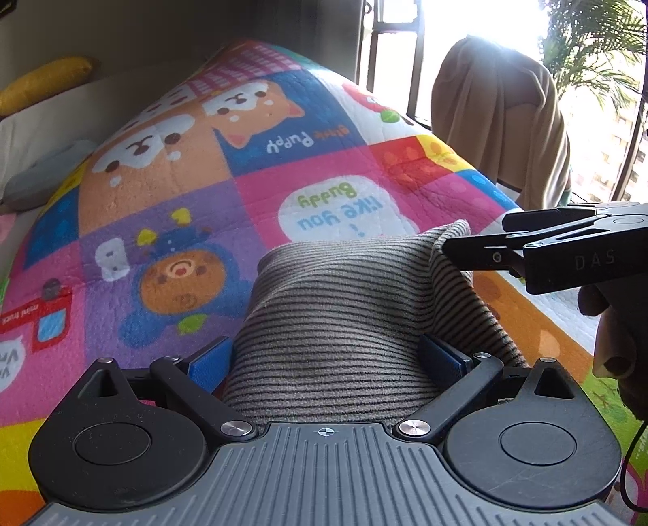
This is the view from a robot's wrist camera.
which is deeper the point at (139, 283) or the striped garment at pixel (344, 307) the point at (139, 283)
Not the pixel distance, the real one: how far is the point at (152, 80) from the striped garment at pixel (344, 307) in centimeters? about 104.3 cm
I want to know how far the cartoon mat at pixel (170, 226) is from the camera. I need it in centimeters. about 29.1 cm
